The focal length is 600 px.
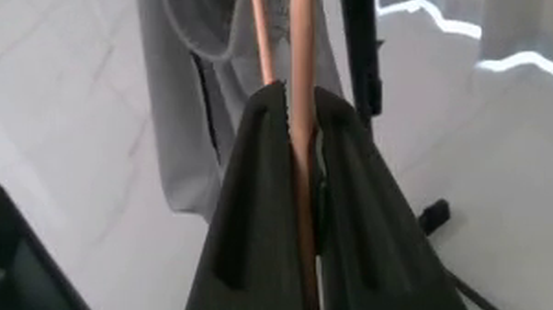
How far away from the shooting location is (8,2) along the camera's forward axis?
2.266 m

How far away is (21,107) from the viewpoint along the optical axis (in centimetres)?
183.4

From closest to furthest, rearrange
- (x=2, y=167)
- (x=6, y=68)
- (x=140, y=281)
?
(x=140, y=281), (x=2, y=167), (x=6, y=68)

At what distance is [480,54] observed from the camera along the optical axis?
159.0 cm

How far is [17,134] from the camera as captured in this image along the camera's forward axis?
68.96 inches

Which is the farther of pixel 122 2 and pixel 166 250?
pixel 122 2

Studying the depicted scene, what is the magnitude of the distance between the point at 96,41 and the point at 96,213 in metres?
0.743

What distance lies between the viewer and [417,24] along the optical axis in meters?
1.749

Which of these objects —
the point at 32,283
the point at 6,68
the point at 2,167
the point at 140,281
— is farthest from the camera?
the point at 6,68

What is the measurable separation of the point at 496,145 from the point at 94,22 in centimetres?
141.1

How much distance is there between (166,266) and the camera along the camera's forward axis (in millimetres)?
1371

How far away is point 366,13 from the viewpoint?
80.0cm

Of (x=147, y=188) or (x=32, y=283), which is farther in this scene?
(x=147, y=188)

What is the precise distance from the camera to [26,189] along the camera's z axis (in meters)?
1.600

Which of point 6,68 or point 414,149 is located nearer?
point 414,149

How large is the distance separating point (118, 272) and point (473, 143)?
0.898 meters

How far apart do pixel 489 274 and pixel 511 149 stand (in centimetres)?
33.6

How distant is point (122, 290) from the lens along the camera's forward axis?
4.431 feet

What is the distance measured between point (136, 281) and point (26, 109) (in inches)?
31.37

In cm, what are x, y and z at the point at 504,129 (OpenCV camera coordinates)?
(54.8, -6.4, 145.6)

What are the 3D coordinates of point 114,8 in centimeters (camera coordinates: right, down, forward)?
(-59.2, -53.7, 210.2)

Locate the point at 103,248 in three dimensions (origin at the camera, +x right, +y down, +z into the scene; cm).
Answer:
(-42.4, 22.8, 143.6)

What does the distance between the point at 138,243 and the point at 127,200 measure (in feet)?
0.454
